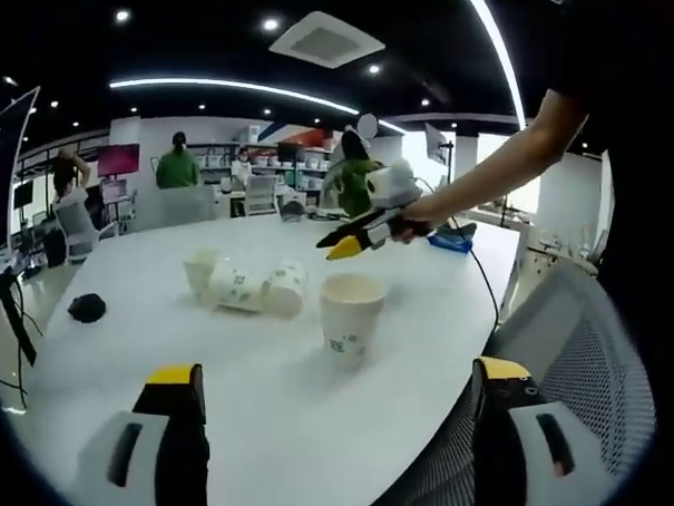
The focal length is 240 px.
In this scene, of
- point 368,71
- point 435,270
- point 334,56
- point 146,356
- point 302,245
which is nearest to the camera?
point 146,356

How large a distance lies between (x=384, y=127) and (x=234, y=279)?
21.619ft

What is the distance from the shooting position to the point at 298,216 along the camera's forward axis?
1114mm

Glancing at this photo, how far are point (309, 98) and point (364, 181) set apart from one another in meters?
4.133

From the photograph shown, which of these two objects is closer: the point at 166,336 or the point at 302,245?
the point at 166,336

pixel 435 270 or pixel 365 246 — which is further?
pixel 435 270

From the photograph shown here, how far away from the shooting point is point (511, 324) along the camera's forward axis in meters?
0.288

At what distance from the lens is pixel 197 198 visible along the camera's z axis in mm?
1014

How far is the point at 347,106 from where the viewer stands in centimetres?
437.5

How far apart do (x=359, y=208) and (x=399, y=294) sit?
0.523m

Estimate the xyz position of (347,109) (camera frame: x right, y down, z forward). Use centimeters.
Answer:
(22.0, -314.5, 450.2)

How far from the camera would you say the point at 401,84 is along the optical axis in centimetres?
348.8

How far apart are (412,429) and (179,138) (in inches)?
104.40

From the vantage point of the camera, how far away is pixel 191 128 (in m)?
3.877

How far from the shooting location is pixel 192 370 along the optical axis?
0.084 m

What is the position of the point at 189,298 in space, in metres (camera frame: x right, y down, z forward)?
(-0.274, 0.084, 0.373)

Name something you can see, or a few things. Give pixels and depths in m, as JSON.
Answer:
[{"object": "toppled cups", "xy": [242, 285], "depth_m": 0.333}, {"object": "upright cup", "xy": [349, 313], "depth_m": 0.224}, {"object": "white bench", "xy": [310, 434], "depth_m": 0.168}]

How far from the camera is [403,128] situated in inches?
219.51
